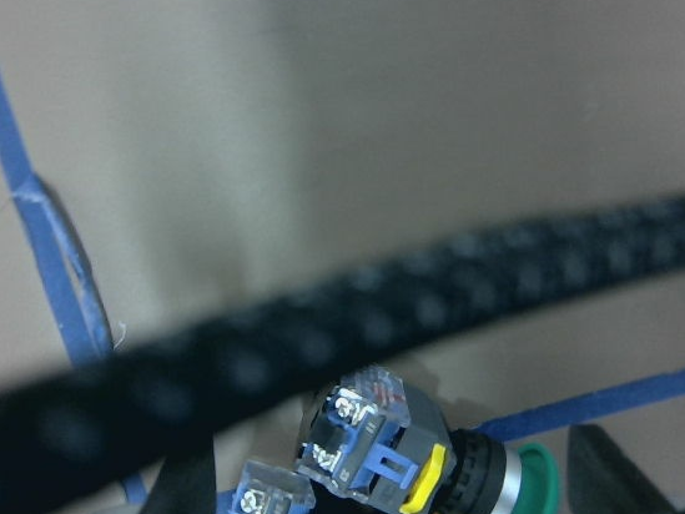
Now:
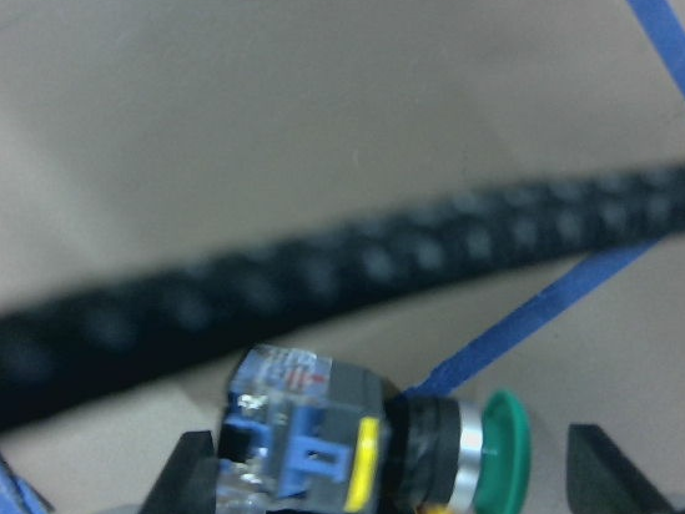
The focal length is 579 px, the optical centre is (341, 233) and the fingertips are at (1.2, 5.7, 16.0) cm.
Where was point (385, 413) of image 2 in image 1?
[451, 444]
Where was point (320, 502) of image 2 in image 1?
[379, 500]
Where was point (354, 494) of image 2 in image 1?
[411, 501]
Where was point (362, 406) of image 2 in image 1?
[436, 434]
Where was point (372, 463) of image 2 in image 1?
[434, 481]
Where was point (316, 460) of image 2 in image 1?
[386, 466]
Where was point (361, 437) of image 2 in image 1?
[431, 459]
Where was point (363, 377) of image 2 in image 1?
[433, 406]
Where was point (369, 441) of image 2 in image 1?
[437, 464]
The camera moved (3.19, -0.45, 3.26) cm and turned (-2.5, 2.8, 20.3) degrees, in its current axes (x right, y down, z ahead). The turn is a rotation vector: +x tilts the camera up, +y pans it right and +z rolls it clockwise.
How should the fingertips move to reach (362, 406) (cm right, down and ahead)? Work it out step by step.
Same point in image 1: (436, 434)
Lens distortion: small
With the camera's turn undone = (436, 434) rotated by (2.5, -2.8, -20.3) degrees = (465, 366)
Parallax in x = 465 - 362 = 103 px
Pixels from centre = 465 - 341 = 124 px
Depth = (focal length * move right - pixels from centre * move ahead) / parallax = (579 * 3.19 - 124 * 3.26) / 103 = (1847.01 - 404.24) / 103 = 1442.77 / 103 = 14.0 cm
Right of the camera = (x - centre x) * depth / focal length = (362 - 341) * 14.0 / 579 = 0.5 cm
Down from the camera = (y - centre y) * depth / focal length = (406 - 233) * 14.0 / 579 = 4.2 cm
From the fingertips = (right, down, depth) - fingertips = (0.5, 4.2, 14.0) - (1.2, 5.7, 16.0) = (-0.7, -1.5, -2.0) cm
Between the fingers? maybe
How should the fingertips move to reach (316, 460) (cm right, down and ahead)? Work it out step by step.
Same point in image 1: (386, 466)
Lens distortion: small
With the camera's turn undone = (386, 466) rotated by (2.5, -2.8, -20.3) degrees = (430, 412)
Parallax in x = 430 - 316 = 114 px
Pixels from centre = 430 - 341 = 89 px
Depth = (focal length * move right - pixels from centre * move ahead) / parallax = (579 * 3.19 - 89 * 3.26) / 114 = (1847.01 - 290.14) / 114 = 1556.87 / 114 = 13.7 cm
Right of the camera = (x - centre x) * depth / focal length = (316 - 341) * 13.7 / 579 = -0.6 cm
Down from the camera = (y - centre y) * depth / focal length = (460 - 233) * 13.7 / 579 = 5.4 cm
From the fingertips = (right, down, depth) - fingertips = (-0.6, 5.4, 13.7) - (1.2, 5.7, 16.0) = (-1.8, -0.3, -2.3) cm
Between the fingers? yes
